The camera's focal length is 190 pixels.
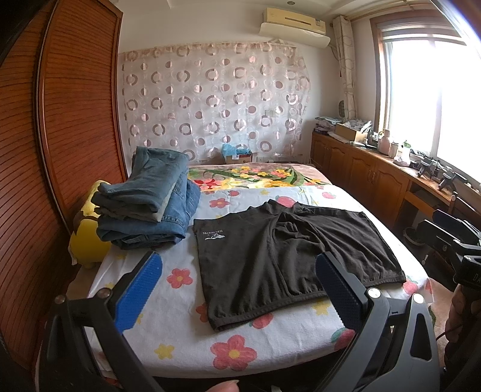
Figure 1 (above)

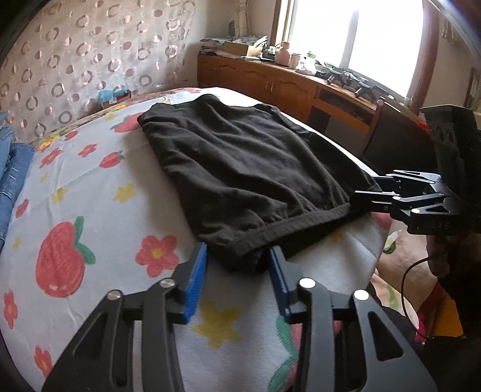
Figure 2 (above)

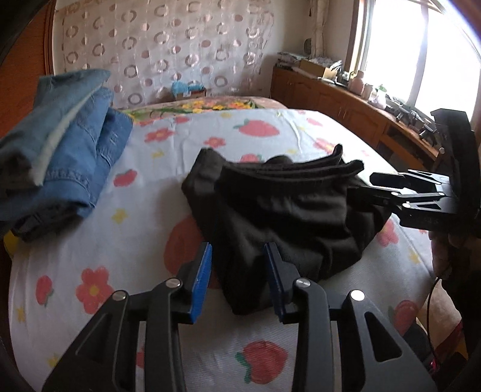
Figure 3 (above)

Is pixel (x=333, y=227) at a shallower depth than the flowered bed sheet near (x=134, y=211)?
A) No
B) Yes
B) Yes
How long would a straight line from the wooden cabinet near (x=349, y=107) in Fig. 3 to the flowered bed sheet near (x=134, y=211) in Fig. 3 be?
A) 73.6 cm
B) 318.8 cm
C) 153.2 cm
C) 153.2 cm
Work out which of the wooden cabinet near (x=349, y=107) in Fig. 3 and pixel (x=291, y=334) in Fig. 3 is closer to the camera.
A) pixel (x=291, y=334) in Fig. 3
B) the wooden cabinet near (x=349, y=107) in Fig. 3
A) pixel (x=291, y=334) in Fig. 3
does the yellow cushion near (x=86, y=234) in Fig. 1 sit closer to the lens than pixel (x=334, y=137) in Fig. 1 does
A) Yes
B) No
A) Yes
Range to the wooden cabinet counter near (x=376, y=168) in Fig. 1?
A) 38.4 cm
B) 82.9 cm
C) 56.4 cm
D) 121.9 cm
D) 121.9 cm
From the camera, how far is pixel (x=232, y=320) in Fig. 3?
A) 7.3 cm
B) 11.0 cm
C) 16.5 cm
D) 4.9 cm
B) 11.0 cm
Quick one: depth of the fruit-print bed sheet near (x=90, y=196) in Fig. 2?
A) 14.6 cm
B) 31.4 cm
A) 14.6 cm
